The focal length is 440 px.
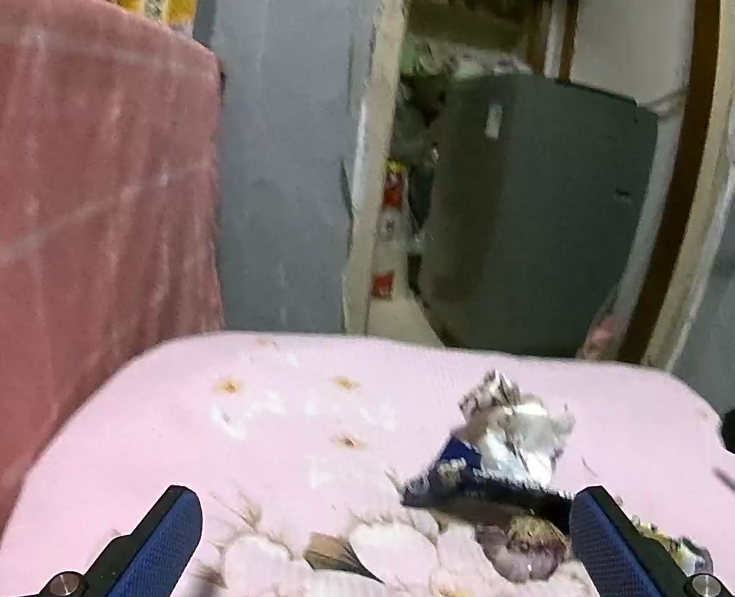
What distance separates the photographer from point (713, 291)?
30.05 inches

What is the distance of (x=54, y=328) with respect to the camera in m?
0.210

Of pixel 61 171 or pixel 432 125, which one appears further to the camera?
pixel 432 125

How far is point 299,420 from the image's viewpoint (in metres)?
0.217

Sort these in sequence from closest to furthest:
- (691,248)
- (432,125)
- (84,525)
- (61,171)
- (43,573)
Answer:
1. (43,573)
2. (84,525)
3. (61,171)
4. (691,248)
5. (432,125)

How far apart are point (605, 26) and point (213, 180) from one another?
158.5 centimetres

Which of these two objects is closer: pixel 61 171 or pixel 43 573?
pixel 43 573

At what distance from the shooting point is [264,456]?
0.191m

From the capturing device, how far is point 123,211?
29.3 cm

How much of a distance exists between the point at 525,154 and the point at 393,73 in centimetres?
53.1

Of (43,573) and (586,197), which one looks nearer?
(43,573)

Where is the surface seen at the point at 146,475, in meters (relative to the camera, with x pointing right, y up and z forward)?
(-0.100, -0.075, 0.166)

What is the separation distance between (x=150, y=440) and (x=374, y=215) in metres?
0.539

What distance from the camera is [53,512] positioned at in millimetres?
137

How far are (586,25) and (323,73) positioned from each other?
1.474 m

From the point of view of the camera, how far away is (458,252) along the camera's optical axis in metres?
1.282

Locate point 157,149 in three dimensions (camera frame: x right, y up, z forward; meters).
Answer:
(-0.182, 0.136, 0.339)

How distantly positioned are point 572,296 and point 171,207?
3.635ft

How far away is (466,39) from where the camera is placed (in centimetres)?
168.3

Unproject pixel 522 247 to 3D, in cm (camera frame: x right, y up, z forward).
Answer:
(40.2, 14.3, 109.8)

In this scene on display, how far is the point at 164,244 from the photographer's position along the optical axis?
38.7 cm

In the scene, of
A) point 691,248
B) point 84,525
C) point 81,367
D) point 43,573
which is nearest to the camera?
point 43,573

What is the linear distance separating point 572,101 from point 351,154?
2.273 feet
